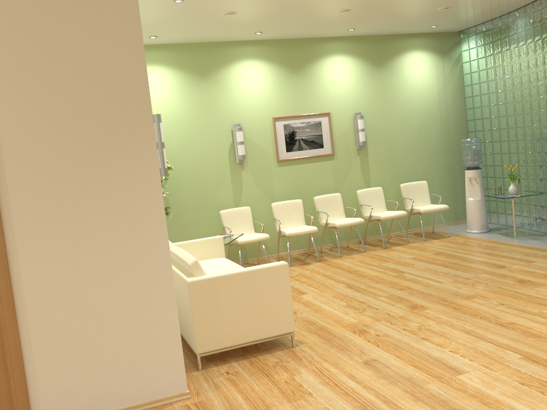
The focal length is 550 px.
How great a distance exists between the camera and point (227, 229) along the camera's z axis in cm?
801

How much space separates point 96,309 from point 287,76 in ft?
18.7

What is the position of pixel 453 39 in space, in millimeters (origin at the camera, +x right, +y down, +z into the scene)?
(3118, -2875, 9571)

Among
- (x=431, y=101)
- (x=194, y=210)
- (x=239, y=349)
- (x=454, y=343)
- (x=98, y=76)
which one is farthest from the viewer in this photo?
(x=431, y=101)

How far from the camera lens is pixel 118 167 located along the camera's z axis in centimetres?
368

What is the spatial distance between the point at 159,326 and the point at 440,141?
280 inches

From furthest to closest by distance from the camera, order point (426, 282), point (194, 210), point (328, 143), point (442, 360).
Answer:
point (328, 143) → point (194, 210) → point (426, 282) → point (442, 360)

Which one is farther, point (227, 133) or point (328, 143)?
point (328, 143)

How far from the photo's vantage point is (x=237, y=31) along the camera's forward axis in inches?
295

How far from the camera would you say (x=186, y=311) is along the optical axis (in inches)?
180

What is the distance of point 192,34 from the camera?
7.39 meters

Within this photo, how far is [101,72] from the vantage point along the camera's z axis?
3603mm

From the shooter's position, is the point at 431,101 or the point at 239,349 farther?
the point at 431,101

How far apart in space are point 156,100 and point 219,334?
435cm

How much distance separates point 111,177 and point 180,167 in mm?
4310

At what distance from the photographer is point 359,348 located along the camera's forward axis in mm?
4559

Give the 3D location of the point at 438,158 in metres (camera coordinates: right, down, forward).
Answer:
(2.85, -0.81, 9.60)

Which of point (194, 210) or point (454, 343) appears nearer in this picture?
point (454, 343)

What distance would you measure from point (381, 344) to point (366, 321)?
59cm

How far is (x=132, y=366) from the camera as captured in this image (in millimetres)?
3794

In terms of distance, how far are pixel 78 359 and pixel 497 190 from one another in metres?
6.84

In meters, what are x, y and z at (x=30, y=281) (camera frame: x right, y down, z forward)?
(-1.58, 0.49, 3.52)

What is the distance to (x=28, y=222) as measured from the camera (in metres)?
3.49
